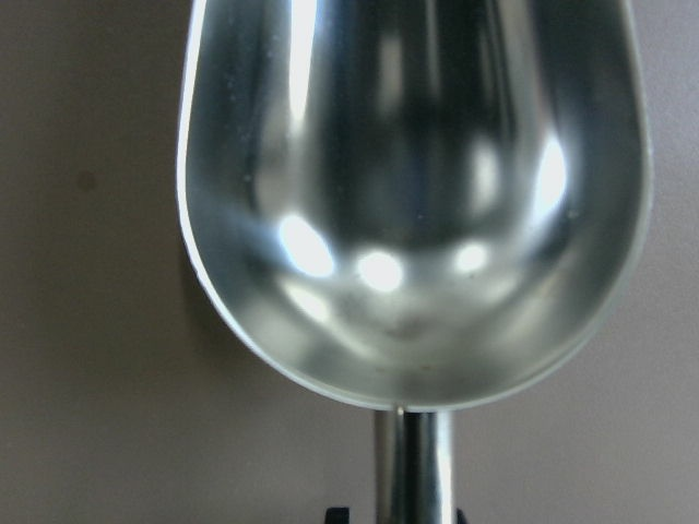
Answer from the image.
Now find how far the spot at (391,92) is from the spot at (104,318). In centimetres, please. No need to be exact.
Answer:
10
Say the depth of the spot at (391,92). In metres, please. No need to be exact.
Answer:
0.13
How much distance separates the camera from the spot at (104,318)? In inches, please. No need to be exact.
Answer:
6
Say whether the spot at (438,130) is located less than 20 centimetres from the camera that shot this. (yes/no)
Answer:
yes
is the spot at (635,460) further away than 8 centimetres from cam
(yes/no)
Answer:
yes
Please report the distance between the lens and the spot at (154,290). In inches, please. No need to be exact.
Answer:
6
